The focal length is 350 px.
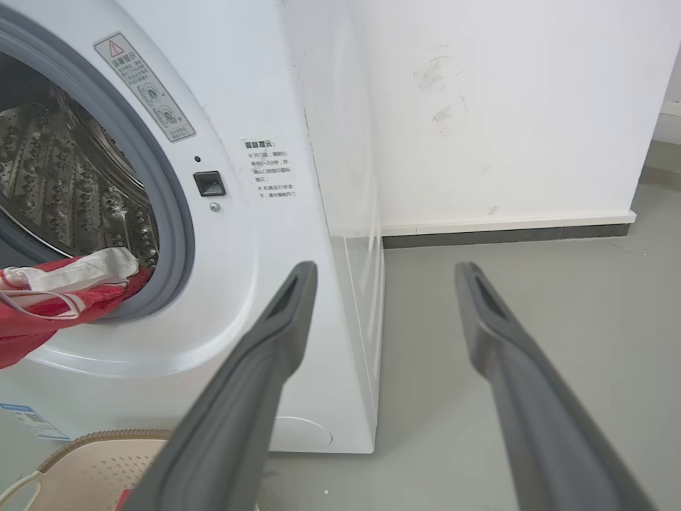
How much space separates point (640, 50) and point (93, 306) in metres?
1.033

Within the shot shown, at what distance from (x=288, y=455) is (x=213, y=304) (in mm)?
339

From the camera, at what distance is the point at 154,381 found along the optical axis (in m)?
0.483

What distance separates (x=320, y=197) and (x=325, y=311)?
0.422ft

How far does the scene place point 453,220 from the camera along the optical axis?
0.947 metres

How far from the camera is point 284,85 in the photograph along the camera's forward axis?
0.795 feet

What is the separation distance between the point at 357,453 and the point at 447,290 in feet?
1.429

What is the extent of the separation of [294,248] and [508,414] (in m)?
0.265

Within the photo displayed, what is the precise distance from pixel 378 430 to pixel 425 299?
1.120 feet

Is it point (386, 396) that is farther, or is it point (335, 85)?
point (386, 396)

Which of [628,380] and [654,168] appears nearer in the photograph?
[628,380]

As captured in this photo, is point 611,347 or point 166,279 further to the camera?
point 611,347

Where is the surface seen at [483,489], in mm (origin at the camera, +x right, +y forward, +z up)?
(210, 494, -347)

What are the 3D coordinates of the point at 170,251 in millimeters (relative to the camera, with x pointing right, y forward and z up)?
(-168, 367, 4)

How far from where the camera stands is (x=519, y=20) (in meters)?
0.657

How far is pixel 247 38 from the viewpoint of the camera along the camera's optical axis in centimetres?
22.9

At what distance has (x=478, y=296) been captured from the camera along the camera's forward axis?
0.092 meters

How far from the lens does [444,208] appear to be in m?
0.932

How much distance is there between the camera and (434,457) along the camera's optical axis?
1.790 feet

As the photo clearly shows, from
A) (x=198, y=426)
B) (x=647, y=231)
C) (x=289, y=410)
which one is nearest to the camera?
(x=198, y=426)

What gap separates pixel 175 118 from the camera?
0.289 metres

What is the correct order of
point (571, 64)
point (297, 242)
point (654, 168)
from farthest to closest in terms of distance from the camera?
point (654, 168) → point (571, 64) → point (297, 242)

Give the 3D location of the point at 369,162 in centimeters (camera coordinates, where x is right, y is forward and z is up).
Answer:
(5.4, 65.9, 17.6)
